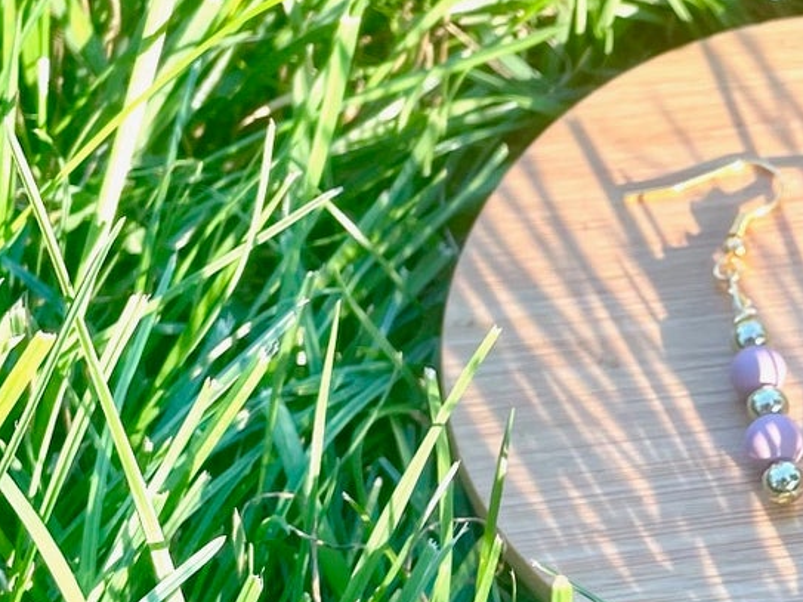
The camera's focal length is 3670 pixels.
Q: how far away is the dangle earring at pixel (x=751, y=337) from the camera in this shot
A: Maybe 0.437 meters.
